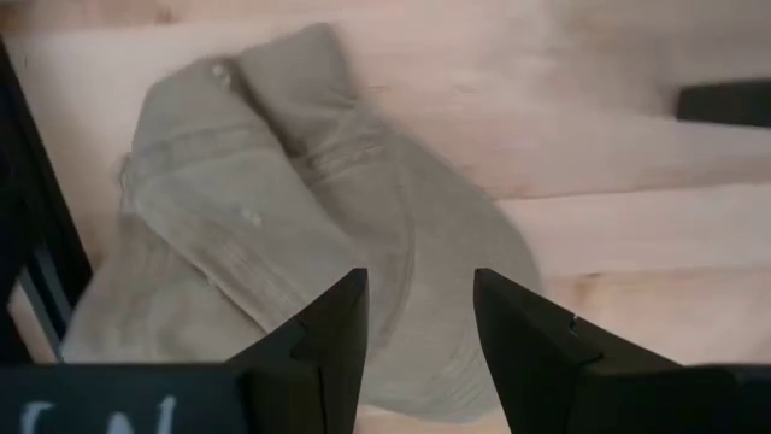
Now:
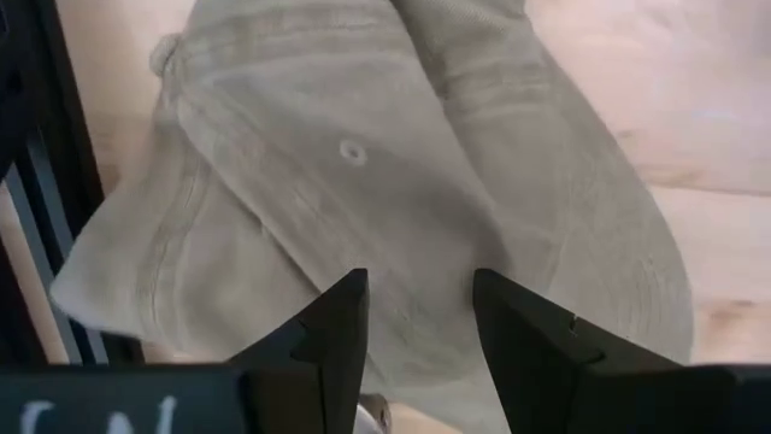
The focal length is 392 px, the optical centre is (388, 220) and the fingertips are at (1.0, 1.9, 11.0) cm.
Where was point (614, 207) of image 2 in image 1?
[456, 218]
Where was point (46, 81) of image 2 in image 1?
[41, 202]
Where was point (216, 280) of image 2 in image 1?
[179, 323]
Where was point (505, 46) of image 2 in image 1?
[340, 129]
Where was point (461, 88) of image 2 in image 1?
[319, 162]
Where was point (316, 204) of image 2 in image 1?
[243, 256]
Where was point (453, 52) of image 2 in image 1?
[309, 139]
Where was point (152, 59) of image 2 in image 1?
[112, 174]
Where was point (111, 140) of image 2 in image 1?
[93, 232]
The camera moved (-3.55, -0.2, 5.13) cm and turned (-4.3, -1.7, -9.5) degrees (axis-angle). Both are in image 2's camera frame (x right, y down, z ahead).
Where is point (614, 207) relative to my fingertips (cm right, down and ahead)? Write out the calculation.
Same point in image 1: (456, 218)
Lens distortion: small
Without the rotation = (456, 218) rotated by (4.3, 1.7, 9.5) degrees = (470, 201)
Disparity in x = 470 − 614 = -144 px
Pixels from centre = 470 − 388 = 82 px
Depth = (focal length × move right − pixels from centre × move ahead) ÷ disparity = (392 × (-3.55) − 82 × 5.13) ÷ (-144) = (-1391.6 − 420.66) ÷ (-144) = -1812.26 ÷ (-144) = 12.6 cm
Right of the camera = (x − centre x) × depth ÷ focal length = (614 − 388) × 12.6 ÷ 392 = 7.3 cm
Down from the camera = (y − centre y) × depth ÷ focal length = (207 − 220) × 12.6 ÷ 392 = -0.4 cm
From the fingertips = (right, down, depth) − fingertips = (7.3, -0.4, 12.6) − (1.0, 1.9, 11.0) = (6.3, -2.3, 1.6) cm
Is that point where the fingertips would close? no
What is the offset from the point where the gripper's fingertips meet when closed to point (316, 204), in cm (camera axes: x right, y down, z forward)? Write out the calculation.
Same point in image 1: (243, 256)
Lens distortion: small
Without the rotation = (243, 256) rotated by (4.3, 1.7, 9.5) degrees = (255, 203)
Disparity in x = 255 − 316 = -61 px
Pixels from centre = 255 − 388 = -133 px
Depth = (focal length × move right − pixels from centre × move ahead) ÷ disparity = (392 × (-3.55) − (-133) × 5.13) ÷ (-61) = (-1391.6 − (-682.29)) ÷ (-61) = -709.31 ÷ (-61) = 11.6 cm
Right of the camera = (x − centre x) × depth ÷ focal length = (316 − 388) × 11.6 ÷ 392 = -2.1 cm
Down from the camera = (y − centre y) × depth ÷ focal length = (204 − 220) × 11.6 ÷ 392 = -0.5 cm
From the fingertips = (right, down, depth) − fingertips = (-2.1, -0.5, 11.6) − (1.0, 1.9, 11.0) = (-3.1, -2.4, 0.6) cm
Is that point where the fingertips would close? no
